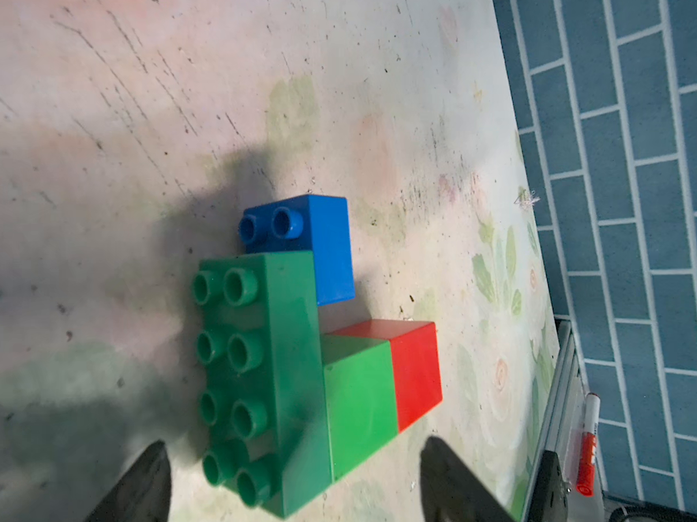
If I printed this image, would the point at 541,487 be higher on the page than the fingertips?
No.
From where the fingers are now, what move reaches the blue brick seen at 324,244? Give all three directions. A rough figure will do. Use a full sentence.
The three-part move needed to put the fingertips on the blue brick seen at 324,244 is 1 centimeter to the right, 3 centimeters up and 4 centimeters forward.
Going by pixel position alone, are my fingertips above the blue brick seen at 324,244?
No.
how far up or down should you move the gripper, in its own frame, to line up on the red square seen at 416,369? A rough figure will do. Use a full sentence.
In the gripper's own frame, the vertical correction needed to align with the red square seen at 416,369 is 2 centimeters down.
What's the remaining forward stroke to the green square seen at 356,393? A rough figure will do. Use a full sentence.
For the fingertips to be even with the green square seen at 356,393, the arm must advance 2 centimeters.
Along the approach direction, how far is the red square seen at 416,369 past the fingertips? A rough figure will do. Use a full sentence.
Along the gripper's pointing direction, the red square seen at 416,369 lies ahead of the fingertips by 4 centimeters.
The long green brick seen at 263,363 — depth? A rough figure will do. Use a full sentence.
From the viewpoint of this photo, the long green brick seen at 263,363 is 10 centimeters away.
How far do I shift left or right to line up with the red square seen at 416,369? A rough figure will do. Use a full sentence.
Centering the tool tip on the red square seen at 416,369 calls for a sideways translation of 5 centimeters to the right.
